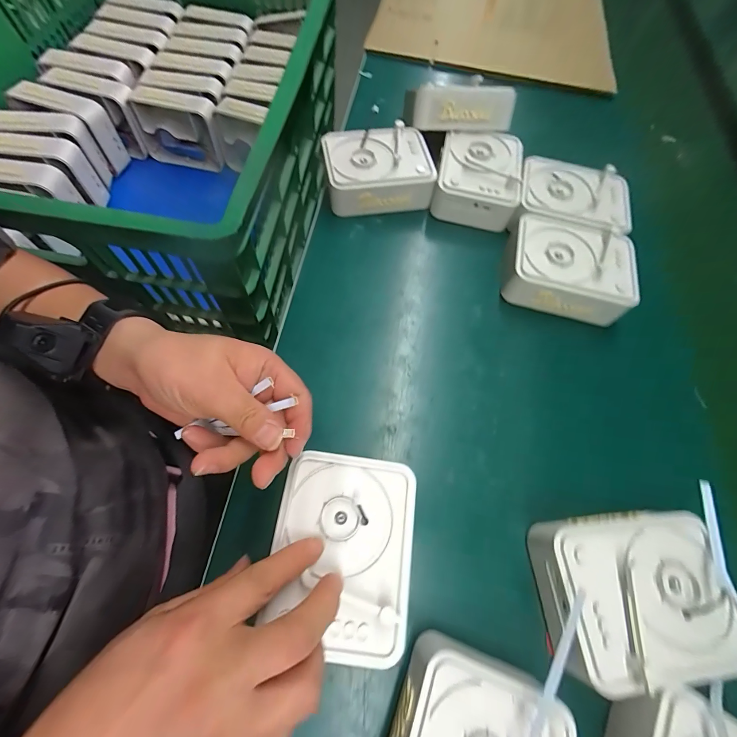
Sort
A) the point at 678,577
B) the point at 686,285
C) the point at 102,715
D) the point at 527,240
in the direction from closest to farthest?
the point at 102,715 < the point at 678,577 < the point at 527,240 < the point at 686,285

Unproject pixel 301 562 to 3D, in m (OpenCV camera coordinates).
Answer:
(-0.043, 0.125, 0.215)

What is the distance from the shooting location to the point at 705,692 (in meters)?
0.215

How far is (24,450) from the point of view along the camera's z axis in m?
0.214

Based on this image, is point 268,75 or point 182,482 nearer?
point 182,482

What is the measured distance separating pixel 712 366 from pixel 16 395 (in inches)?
39.78

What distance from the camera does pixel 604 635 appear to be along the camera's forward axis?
0.221 m

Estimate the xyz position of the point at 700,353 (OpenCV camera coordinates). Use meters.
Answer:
(0.660, -0.030, 0.662)

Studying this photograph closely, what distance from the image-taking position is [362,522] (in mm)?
242

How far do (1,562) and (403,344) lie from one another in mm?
324

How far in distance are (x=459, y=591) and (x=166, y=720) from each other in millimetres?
199

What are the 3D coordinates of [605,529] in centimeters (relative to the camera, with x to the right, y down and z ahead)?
(18.1, 12.3, 25.5)

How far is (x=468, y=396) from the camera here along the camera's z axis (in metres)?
0.324

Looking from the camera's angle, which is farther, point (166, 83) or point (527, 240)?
point (166, 83)

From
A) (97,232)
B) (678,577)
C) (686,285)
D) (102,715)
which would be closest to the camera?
(102,715)

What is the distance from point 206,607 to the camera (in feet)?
0.575

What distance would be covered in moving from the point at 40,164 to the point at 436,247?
52.0 cm

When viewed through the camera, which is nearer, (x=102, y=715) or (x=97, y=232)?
(x=102, y=715)

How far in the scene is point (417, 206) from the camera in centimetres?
41.0

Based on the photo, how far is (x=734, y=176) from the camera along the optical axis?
52.3 cm

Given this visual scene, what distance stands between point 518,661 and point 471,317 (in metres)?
0.293

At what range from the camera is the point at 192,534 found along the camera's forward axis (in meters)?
0.350

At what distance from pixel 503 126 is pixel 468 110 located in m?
0.048
